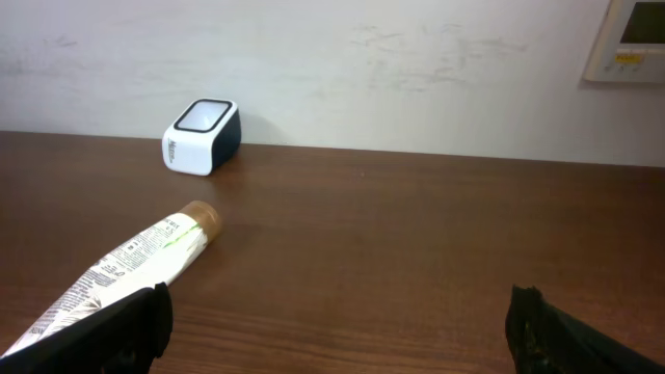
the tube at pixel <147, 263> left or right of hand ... Left
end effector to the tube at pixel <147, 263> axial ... 6.8 in
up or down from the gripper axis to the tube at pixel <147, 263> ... Down
